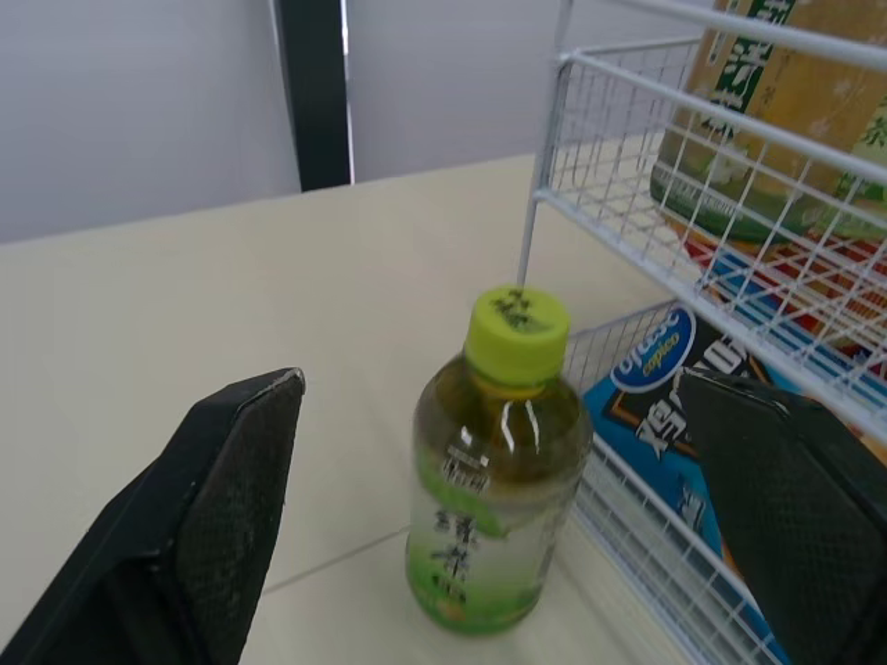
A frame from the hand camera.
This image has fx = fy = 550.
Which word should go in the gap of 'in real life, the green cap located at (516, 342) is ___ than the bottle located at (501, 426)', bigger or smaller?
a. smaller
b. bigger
a
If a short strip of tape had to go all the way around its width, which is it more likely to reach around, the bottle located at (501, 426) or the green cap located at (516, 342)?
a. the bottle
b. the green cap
b
